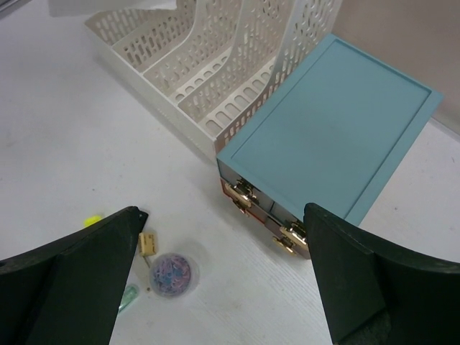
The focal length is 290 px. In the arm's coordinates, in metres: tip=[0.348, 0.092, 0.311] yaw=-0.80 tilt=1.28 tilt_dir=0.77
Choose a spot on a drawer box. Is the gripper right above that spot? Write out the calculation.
Drawer box: at (326, 141)
Going straight down, the gripper lands at: (229, 266)
Offset right in the picture ≈ 0.111 m
Offset up in the picture ≈ 0.117 m
Picture right, in the arm's axes = (cos(yaw), sin(yaw)) = (cos(-0.80), sin(-0.80)) = (0.697, -0.717)
Picture up, in the arm's axes = (-sin(yaw), cos(yaw)) = (0.717, 0.697)
Move = offset right * picture right + offset up * picture up = 0.111 * (0.697, -0.717) + 0.117 * (0.717, 0.697) = (0.161, 0.002) m
New position = tip + move = (0.348, 0.092) + (0.161, 0.002) = (0.509, 0.094) m
Distance to move = sqrt(0.161^2 + 0.002^2) = 0.161 m
Lined up (within 0.02 m)? 0.161 >= 0.02, so no
